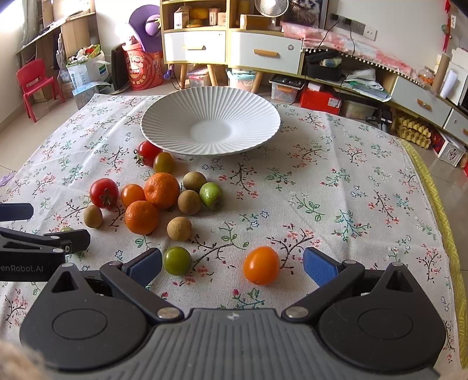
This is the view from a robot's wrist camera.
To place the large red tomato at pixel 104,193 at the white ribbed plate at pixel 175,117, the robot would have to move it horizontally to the right in the image.
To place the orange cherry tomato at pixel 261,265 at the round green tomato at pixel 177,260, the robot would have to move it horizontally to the left in the image.
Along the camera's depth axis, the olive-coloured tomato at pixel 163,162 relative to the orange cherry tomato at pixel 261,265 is farther.
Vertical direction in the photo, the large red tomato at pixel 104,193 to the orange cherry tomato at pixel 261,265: down.
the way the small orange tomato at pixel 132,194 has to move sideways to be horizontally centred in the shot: right.
